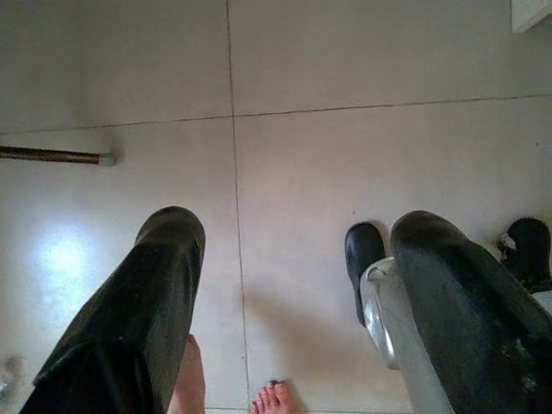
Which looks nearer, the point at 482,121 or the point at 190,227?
the point at 190,227

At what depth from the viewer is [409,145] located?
2.058 ft

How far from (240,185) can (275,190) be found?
69mm

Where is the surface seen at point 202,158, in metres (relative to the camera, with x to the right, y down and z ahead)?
(-0.152, -0.093, 0.673)

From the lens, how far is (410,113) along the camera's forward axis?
0.623m

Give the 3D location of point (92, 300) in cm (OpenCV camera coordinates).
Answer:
(-3.4, 1.7, 6.3)

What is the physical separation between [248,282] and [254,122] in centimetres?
31.1

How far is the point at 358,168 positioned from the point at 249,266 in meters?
0.281

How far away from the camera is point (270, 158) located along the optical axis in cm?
65.9

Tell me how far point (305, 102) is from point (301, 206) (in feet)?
0.634

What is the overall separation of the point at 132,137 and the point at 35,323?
47.4cm

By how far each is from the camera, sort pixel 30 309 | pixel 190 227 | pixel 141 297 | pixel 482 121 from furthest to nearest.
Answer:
pixel 30 309 > pixel 482 121 > pixel 190 227 > pixel 141 297

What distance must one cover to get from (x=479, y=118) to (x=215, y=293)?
590 mm

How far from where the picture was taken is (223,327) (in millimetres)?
710

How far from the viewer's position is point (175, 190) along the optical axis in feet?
2.254

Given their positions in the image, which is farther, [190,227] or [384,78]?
[384,78]

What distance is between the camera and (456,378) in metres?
0.072

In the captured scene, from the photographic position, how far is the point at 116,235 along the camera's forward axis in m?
0.714

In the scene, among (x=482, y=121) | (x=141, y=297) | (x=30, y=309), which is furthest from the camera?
(x=30, y=309)

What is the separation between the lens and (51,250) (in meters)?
0.739

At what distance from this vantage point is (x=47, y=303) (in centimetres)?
75.5

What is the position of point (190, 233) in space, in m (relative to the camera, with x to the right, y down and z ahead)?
(-0.023, 0.007, 0.088)

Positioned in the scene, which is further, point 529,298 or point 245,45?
point 245,45
